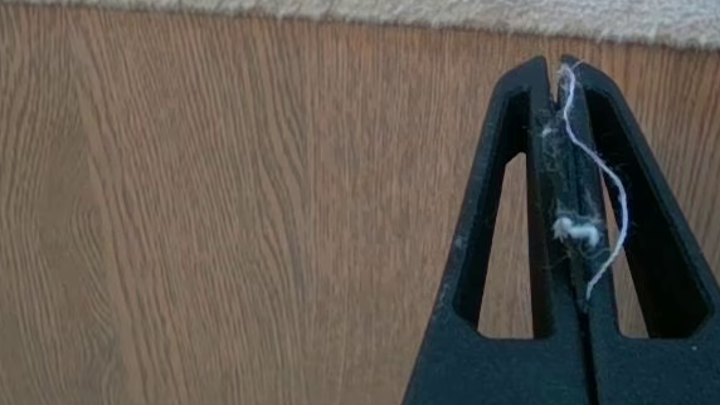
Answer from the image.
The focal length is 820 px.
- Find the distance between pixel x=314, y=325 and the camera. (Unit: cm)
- 53.9 centimeters.
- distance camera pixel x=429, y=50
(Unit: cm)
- Approximately 43.7 centimeters.
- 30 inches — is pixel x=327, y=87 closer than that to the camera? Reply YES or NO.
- YES.
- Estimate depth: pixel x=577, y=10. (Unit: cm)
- It's roughly 39.8 centimeters from the lens.
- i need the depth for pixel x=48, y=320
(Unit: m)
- 0.578 meters or so.
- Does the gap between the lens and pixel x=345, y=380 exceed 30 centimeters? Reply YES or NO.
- YES.
